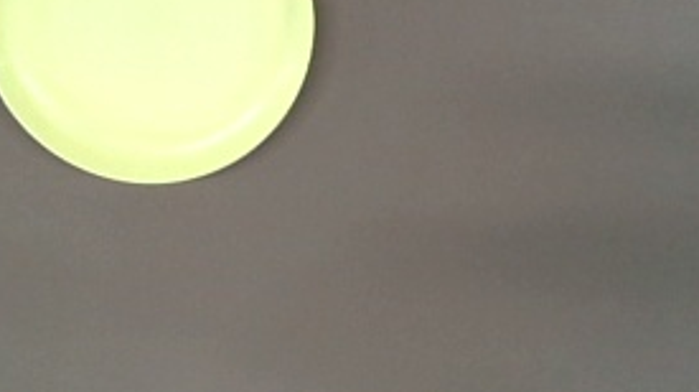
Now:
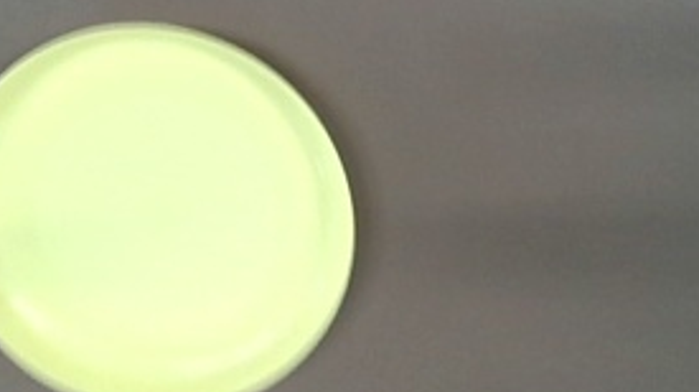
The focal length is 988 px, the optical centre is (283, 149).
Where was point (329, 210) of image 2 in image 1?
[294, 20]
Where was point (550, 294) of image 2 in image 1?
[465, 103]
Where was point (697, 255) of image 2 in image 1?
[581, 78]
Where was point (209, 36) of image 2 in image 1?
out of view
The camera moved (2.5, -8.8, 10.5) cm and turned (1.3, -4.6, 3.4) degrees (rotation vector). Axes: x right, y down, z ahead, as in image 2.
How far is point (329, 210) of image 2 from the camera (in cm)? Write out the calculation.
Same point in image 1: (294, 20)
Lens distortion: small
Without the rotation = (294, 20) rotated by (-1.3, 4.6, -3.4) degrees = (366, 40)
Shift in y = 40 - 210 = -170 px
Pixels from centre = 40 - 149 = -109 px
Depth = (focal length * move down - pixels from centre * move ahead) / shift = (988 * (-8.8) - (-109) * 10.5) / (-170) = (-8694.4 - (-1144.5)) / (-170) = -7549.9 / (-170) = 44.4 cm
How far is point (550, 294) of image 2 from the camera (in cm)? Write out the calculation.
Same point in image 1: (465, 103)
Lens distortion: small
Without the rotation = (465, 103) rotated by (-1.3, 4.6, -3.4) degrees = (546, 112)
Shift in y = 112 - 294 = -182 px
Pixels from centre = 112 - 149 = -37 px
Depth = (focal length * move down - pixels from centre * move ahead) / shift = (988 * (-8.8) - (-37) * 10.5) / (-182) = (-8694.4 - (-388.5)) / (-182) = -8305.9 / (-182) = 45.6 cm
